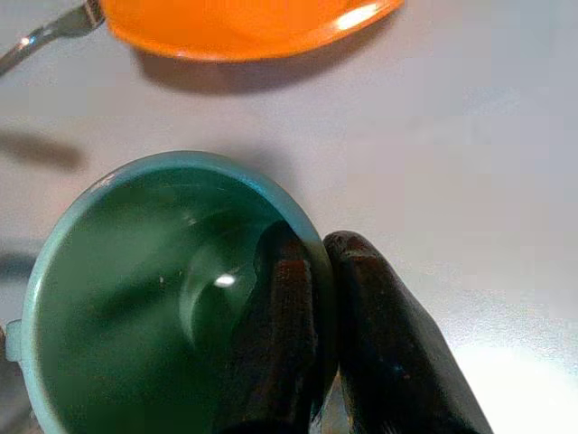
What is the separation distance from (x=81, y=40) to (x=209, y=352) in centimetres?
21.7

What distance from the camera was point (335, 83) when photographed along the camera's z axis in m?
0.196

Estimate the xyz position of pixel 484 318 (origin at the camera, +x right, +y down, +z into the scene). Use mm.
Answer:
(85, 45, 157)

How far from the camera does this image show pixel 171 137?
209 millimetres

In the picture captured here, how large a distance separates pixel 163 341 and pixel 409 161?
136 mm

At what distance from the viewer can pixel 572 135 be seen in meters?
0.168

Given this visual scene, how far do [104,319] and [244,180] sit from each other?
6.9 cm

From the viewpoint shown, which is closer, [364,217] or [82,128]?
[364,217]

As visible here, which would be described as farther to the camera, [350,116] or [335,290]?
[350,116]

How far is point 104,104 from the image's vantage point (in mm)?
223

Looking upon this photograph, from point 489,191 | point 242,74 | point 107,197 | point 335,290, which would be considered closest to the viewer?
point 335,290

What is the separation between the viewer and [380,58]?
0.638 feet

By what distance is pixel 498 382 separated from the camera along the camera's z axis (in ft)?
0.498

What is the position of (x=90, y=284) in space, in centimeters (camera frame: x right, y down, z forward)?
(-6.0, 2.1, 11.0)

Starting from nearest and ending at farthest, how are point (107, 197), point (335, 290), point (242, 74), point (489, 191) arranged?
point (335, 290) → point (107, 197) → point (489, 191) → point (242, 74)

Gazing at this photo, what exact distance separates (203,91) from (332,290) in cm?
17.1

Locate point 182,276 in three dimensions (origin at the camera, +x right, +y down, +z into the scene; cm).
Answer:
(-4.4, 2.6, 15.2)

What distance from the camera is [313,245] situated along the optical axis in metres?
0.081

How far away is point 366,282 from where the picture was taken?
6.9 cm

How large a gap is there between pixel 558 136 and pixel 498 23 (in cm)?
6.6

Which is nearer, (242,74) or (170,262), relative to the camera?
(170,262)

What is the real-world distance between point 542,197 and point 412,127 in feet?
0.217

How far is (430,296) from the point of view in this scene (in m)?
0.164
